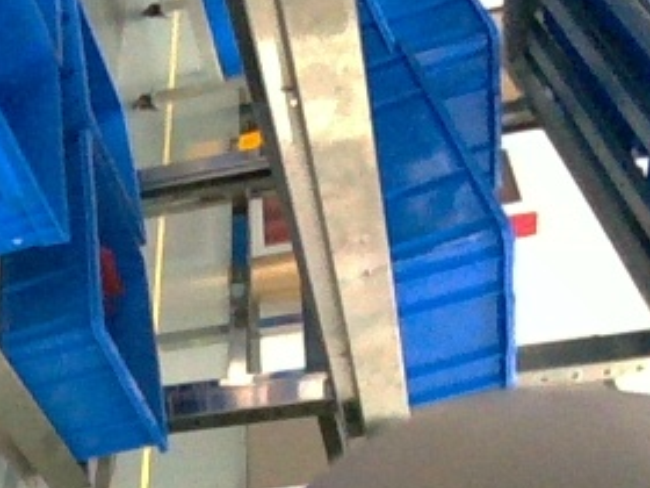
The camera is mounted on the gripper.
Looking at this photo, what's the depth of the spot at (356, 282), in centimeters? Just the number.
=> 118.9
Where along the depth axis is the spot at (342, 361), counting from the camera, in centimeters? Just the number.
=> 130.2
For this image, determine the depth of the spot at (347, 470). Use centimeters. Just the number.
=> 8.6
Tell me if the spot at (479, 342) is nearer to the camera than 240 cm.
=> yes
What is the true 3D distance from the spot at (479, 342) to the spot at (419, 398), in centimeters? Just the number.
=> 13.6
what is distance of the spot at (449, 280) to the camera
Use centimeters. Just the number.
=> 126.5
